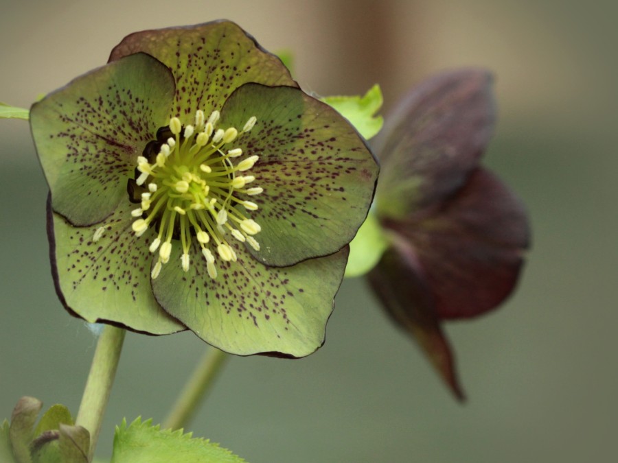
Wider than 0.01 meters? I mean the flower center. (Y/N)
Y

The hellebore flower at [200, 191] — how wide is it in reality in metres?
approximately 0.054 meters

